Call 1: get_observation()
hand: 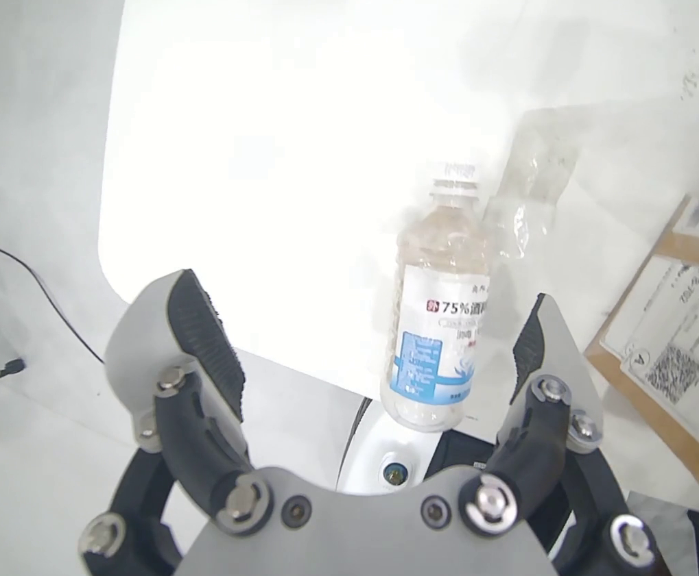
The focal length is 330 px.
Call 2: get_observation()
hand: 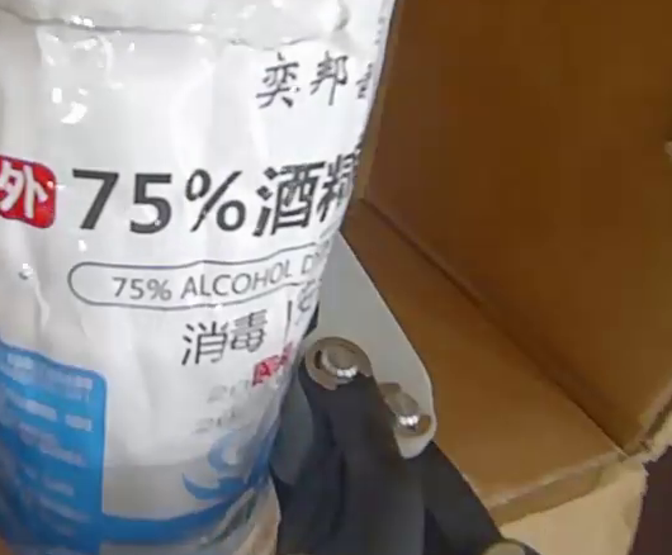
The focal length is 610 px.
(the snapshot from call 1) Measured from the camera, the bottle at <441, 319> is 19.8 cm away.
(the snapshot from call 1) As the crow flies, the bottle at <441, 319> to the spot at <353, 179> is 12.3 cm.
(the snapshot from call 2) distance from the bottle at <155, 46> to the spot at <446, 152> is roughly 21.8 cm
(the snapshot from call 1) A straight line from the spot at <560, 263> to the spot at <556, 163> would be 7.3 cm long.
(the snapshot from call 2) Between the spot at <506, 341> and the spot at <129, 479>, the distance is 18.6 cm.
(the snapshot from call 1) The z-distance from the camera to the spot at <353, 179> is 24.4 cm.
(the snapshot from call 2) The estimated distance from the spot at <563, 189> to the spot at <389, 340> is 12.9 cm.
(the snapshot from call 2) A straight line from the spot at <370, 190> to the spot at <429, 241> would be 4.4 cm long.
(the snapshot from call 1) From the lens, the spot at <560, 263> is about 23.3 cm away.
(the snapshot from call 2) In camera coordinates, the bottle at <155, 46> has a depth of 5.6 cm.
